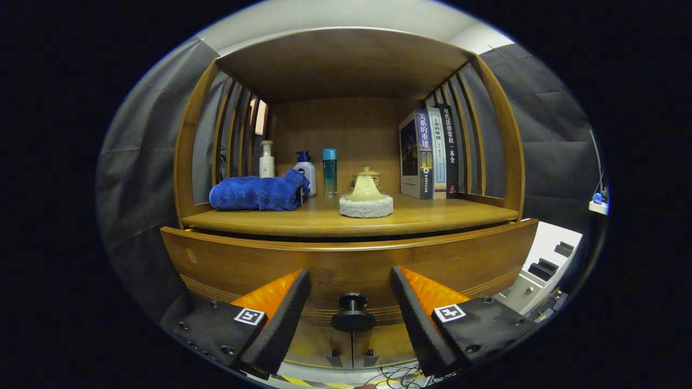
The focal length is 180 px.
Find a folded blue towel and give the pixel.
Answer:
(257, 193)

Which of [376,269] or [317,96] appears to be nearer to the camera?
[376,269]

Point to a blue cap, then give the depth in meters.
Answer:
(303,155), 0.479 meters

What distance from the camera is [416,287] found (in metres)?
0.110

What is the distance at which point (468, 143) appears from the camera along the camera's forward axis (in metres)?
0.324

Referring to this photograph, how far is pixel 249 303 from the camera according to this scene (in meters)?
0.080

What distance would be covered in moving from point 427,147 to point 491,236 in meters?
0.295

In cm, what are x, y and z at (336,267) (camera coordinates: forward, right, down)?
(14.9, -1.3, 6.8)

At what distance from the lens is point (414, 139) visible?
40.2 cm

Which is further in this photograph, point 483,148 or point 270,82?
point 270,82

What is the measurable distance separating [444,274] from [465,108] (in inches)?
16.80

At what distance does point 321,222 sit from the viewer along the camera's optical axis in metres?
0.217

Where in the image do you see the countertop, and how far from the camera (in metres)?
(432, 216), 0.228 metres

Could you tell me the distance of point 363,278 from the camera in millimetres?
151

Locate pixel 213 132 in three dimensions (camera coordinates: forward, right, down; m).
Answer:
(0.791, -0.877, -0.508)

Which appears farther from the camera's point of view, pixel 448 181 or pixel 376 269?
pixel 448 181

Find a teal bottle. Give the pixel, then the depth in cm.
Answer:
[330, 172], 48.4 cm

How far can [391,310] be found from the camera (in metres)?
0.156

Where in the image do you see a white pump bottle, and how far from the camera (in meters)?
(266, 160), 0.462 meters

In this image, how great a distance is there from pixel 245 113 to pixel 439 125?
1.694ft

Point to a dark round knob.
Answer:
(352, 313)

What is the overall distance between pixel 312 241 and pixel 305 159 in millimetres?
351

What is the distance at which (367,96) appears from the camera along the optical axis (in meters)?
0.518
